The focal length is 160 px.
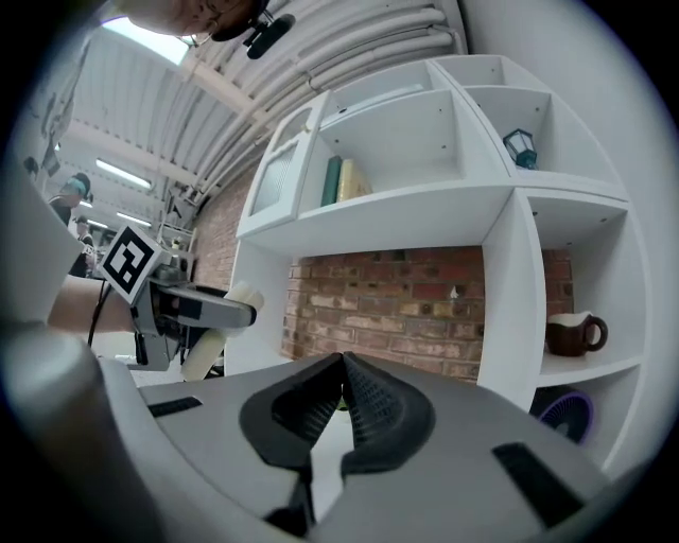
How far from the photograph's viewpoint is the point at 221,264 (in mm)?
1378

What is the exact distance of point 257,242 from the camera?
54.4cm

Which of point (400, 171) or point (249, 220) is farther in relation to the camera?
point (400, 171)

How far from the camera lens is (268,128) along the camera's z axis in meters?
1.184

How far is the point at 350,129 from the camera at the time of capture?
16.01 inches

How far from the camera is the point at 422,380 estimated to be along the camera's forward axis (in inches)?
2.48

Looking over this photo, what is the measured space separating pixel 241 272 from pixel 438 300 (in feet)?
2.204

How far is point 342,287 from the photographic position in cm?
63.9

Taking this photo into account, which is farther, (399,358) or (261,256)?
(261,256)

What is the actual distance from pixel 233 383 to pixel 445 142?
687 millimetres

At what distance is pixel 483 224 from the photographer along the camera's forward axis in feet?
0.868

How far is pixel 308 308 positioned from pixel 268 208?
457 millimetres

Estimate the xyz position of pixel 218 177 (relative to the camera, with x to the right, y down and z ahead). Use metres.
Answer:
(-1.794, -1.350, 1.805)

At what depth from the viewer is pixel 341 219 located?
340 mm

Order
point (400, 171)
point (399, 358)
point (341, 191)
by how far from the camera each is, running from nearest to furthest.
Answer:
point (341, 191), point (399, 358), point (400, 171)

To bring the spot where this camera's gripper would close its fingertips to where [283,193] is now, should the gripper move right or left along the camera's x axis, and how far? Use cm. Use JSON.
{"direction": "left", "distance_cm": 14.4}

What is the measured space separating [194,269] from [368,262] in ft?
8.827

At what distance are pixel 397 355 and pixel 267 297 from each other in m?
0.532

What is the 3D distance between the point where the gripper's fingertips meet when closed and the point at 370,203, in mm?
250

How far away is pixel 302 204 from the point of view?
377 mm

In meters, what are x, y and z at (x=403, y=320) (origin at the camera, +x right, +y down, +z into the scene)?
(0.207, 0.168, 0.497)

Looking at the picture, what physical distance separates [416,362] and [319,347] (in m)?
0.384

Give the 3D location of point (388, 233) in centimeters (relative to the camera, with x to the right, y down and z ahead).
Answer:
(11.9, -9.1, 38.6)

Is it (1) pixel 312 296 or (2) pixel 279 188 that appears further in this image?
(1) pixel 312 296

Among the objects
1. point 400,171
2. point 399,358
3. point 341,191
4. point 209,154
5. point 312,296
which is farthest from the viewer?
point 209,154

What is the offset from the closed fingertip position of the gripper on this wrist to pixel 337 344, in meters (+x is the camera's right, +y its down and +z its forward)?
(-0.006, 0.239, 0.490)

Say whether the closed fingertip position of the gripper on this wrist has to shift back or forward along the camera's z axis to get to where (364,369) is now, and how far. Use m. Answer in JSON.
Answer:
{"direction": "back", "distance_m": 0.027}
